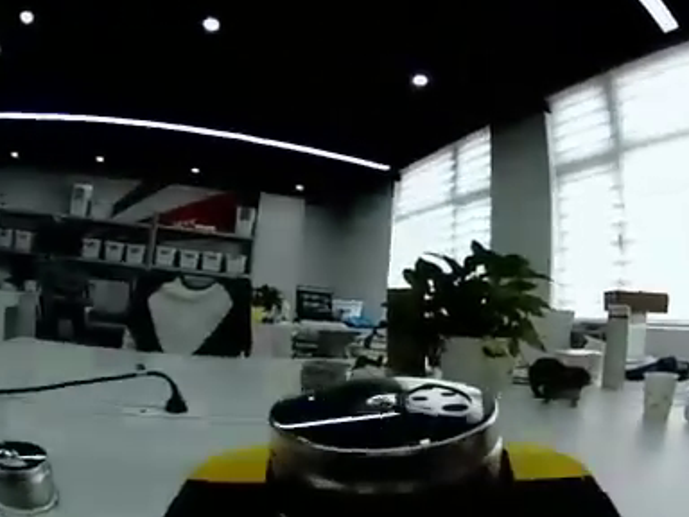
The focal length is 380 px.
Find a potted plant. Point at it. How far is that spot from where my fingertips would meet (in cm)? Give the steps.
Where the fingertips would meet: pixel (385, 426), depth: about 12.4 cm
Potted plant: pixel (474, 306), depth: about 89.0 cm
Forward = object depth - fingertip depth = 89.0 - 12.4 = 76.6 cm
Right of the fingertips: about 19.8 cm
Down from the fingertips: about 0.9 cm
Straight-line distance = sqrt(forward^2 + right^2 + down^2) = sqrt(76.6^2 + 19.8^2 + 0.9^2) = 79.1 cm
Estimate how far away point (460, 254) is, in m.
3.42
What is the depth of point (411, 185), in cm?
425.3
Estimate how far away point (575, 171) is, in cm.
238.6
